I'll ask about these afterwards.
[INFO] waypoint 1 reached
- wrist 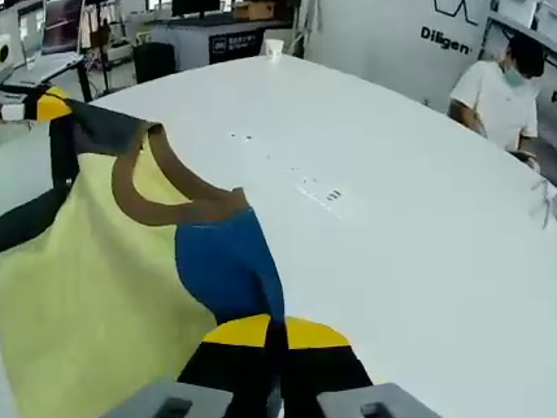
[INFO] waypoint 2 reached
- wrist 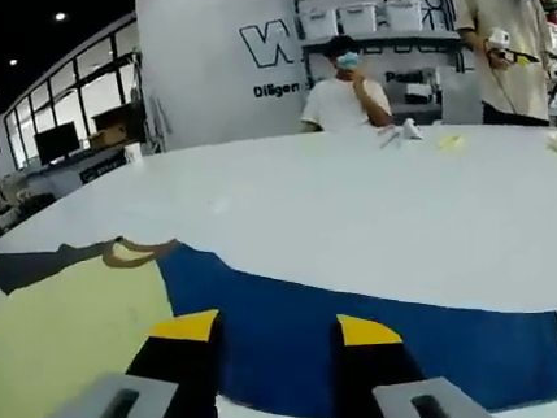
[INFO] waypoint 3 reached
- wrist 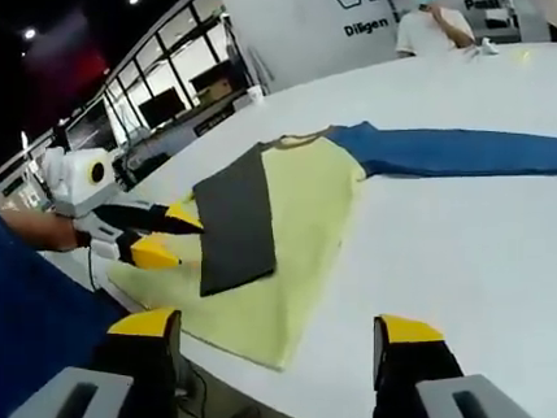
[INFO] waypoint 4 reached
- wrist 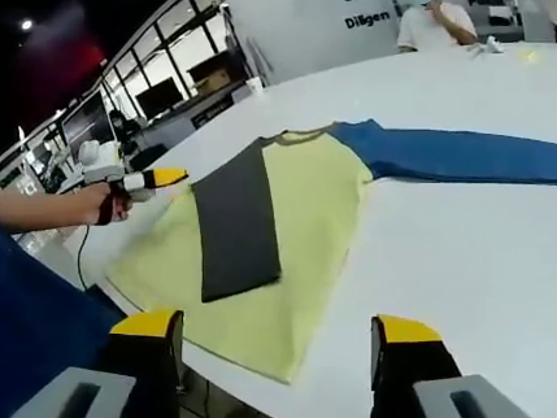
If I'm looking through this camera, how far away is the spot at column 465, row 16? About 108.4cm.
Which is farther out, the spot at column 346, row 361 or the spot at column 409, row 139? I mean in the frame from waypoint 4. The spot at column 409, row 139.
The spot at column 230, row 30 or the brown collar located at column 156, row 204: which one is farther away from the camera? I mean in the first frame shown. The spot at column 230, row 30.
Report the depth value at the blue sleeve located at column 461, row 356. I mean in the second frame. About 14.6cm.
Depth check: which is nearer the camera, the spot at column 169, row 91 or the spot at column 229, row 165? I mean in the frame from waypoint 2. The spot at column 229, row 165.
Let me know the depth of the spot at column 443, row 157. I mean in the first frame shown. About 51.6cm.
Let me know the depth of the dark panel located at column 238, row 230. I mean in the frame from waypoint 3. About 35.2cm.
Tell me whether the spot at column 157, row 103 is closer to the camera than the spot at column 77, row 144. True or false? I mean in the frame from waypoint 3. False.
